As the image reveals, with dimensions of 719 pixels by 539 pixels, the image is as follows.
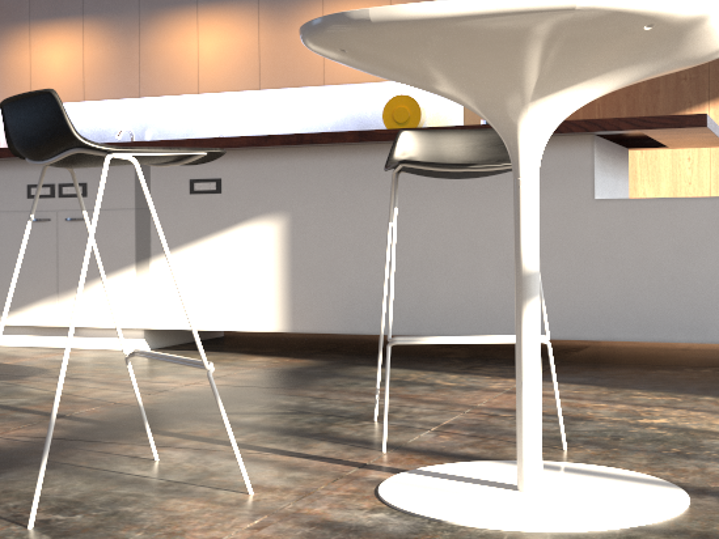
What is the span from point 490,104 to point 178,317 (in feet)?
10.4

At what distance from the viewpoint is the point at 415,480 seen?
2.51 meters

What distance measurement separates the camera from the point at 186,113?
27.8 ft

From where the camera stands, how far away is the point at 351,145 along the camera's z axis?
4.91 meters

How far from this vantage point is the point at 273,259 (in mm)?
5060

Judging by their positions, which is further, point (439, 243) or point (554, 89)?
point (439, 243)

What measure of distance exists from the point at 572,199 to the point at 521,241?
227 centimetres

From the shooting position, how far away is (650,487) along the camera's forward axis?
2.44m

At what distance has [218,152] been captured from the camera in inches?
95.9

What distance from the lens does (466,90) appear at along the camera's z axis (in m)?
2.29

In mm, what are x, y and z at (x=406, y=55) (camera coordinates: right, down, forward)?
(88, -404, 2176)

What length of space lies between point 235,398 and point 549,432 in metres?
1.13

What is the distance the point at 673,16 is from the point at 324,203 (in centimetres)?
305

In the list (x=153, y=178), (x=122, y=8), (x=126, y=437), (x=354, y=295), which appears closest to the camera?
(x=126, y=437)

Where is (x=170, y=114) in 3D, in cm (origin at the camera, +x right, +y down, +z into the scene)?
(-140, -115, 852)

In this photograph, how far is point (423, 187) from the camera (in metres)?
4.80

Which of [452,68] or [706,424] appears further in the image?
[706,424]

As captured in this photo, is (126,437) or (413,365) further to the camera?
(413,365)

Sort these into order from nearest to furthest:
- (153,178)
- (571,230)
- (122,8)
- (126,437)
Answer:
(126,437), (571,230), (153,178), (122,8)

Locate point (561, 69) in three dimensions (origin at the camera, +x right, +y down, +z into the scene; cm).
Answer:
(38, -37, 217)

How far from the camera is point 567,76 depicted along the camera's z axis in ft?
7.22

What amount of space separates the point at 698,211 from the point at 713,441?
5.28 feet

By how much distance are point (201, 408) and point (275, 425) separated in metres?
0.41
